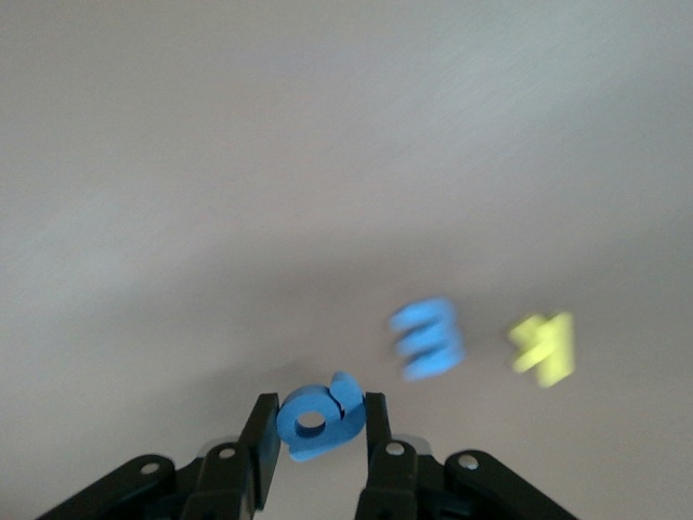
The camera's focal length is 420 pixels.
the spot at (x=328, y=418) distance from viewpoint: 15 centimetres.
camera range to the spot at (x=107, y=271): 22 centimetres.
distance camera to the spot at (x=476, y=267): 21 centimetres.
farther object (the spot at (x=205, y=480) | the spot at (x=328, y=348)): The spot at (x=328, y=348).
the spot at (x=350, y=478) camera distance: 24 centimetres.
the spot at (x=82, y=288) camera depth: 23 centimetres.
